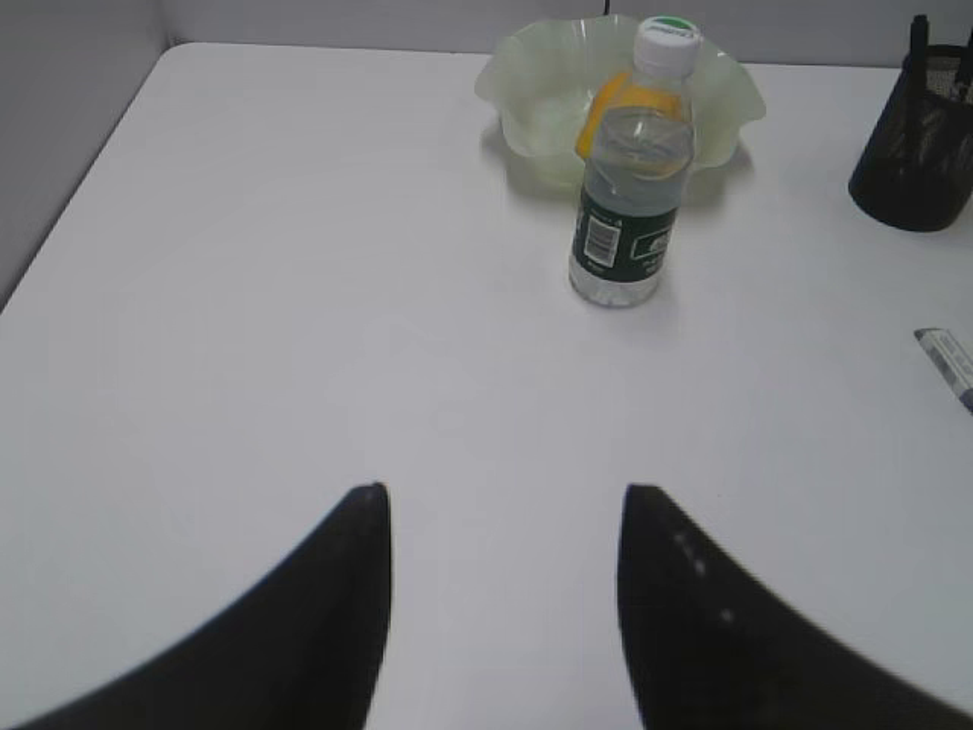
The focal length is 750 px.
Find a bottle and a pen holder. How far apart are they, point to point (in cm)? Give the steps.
Bottle: pixel (636, 171), depth ≈ 40.5 cm
Pen holder: pixel (909, 183), depth ≈ 51.9 cm
Gap in the image plane ≈ 21.1 cm
Depth gap = 51.9 - 40.5 = 11.4 cm
Distance = sqrt(gap in the image plane^2 + depth gap^2) = sqrt(21.1^2 + 11.4^2) = 24.0 cm
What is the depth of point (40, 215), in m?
0.501
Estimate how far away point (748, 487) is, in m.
0.395
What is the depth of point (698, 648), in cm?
8.0
